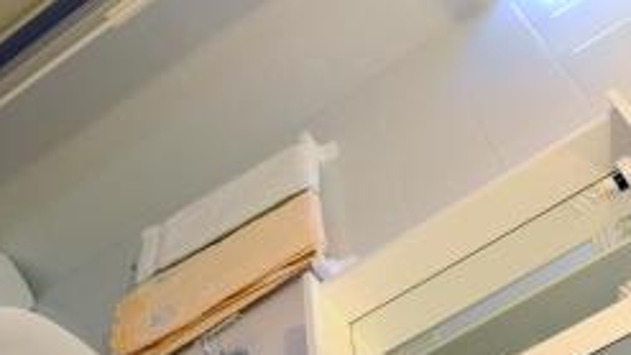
The picture puts the bathroom mirror seen at (535,282) at a depth of 4 feet.
The folded orange towel seen at (215,282) is at a depth of 6 feet.
As far as I can tell, the spot at (93,251) is 7 feet from the camera.
